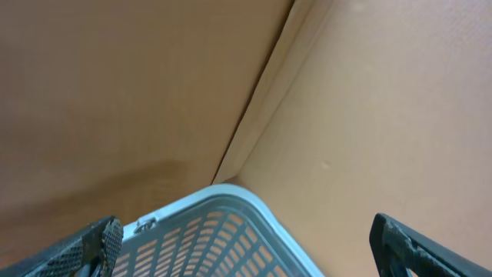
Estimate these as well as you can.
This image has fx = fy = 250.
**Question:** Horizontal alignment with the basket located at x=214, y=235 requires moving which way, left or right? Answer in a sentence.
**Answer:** In the photo, the basket located at x=214, y=235 is found to the left of the gripper.

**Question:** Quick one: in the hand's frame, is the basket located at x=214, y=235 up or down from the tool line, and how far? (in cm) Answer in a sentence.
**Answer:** The gripper's vertical error to the basket located at x=214, y=235, expressed in its own frame, is 26.2 centimetres down.

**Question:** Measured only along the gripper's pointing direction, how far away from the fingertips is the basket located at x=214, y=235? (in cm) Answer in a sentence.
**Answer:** To be level with the basket located at x=214, y=235, the gripper must still advance 23.9 centimetres.

